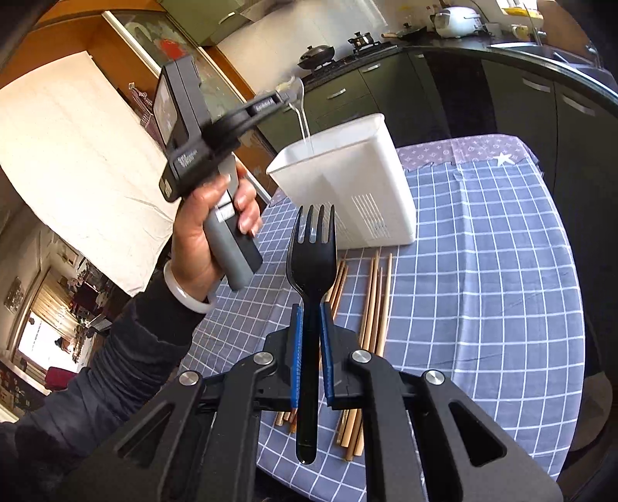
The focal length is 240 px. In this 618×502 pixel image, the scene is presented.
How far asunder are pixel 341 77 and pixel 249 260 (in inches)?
66.38

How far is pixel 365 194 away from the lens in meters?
0.250

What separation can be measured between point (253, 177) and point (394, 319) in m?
1.290

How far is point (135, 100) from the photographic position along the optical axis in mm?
902

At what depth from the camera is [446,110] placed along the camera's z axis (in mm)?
1152

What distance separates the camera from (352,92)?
139.5 centimetres

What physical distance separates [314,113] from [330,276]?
69.08 inches

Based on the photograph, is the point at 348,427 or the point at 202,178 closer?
the point at 202,178

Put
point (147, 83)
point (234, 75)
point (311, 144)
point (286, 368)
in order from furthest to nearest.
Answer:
point (234, 75) > point (147, 83) > point (311, 144) > point (286, 368)

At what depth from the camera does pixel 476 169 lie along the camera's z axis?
0.978 ft

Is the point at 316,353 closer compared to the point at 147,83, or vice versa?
the point at 316,353

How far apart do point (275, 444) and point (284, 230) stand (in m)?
0.387

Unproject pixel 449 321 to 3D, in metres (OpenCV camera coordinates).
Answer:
(0.149, 0.070, 0.209)

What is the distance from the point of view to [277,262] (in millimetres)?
432

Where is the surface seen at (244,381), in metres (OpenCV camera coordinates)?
(-0.020, 0.040, 0.066)

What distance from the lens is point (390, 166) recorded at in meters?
0.218

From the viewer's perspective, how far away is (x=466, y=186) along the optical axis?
0.293 metres

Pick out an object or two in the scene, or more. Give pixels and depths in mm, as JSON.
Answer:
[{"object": "purple patterned strip", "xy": [463, 148], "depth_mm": 340}, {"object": "blue checked cloth", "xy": [482, 278], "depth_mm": 211}, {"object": "black plastic fork", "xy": [312, 247], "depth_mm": 148}, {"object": "holder", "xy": [370, 173], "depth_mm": 223}]
